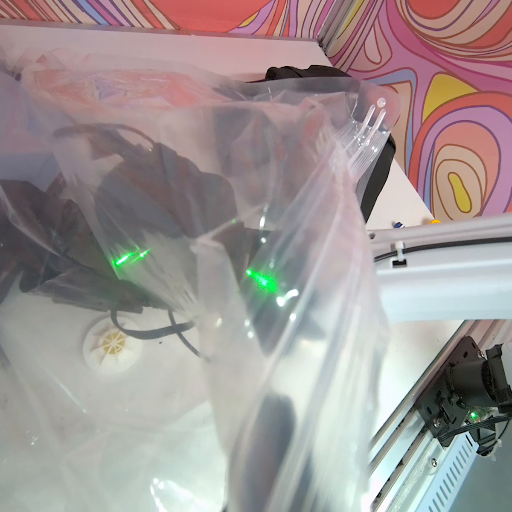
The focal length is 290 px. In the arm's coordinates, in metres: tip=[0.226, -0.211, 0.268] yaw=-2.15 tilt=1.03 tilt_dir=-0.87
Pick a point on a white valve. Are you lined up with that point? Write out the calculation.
White valve: at (112, 343)
Where the gripper would land, going straight down: (167, 416)
Gap right in the image ≈ -0.065 m
Gap up in the image ≈ 0.063 m
Image right, in the arm's axes = (cos(yaw), sin(yaw)) = (cos(-2.15), sin(-2.15)) = (-0.547, -0.837)
Image up, in the arm's axes = (-sin(yaw), cos(yaw)) = (0.837, -0.547)
Move = gap right × image right + gap up × image up = -0.065 × (-0.547, -0.837) + 0.063 × (0.837, -0.547) = (0.088, 0.020) m
Goal = tip + move = (0.226, -0.211) + (0.088, 0.020) = (0.314, -0.191) m
Length of the move = √(0.088² + 0.020²) = 0.090 m
Lined up (within 0.02 m)? 0.090 ≥ 0.02, so no
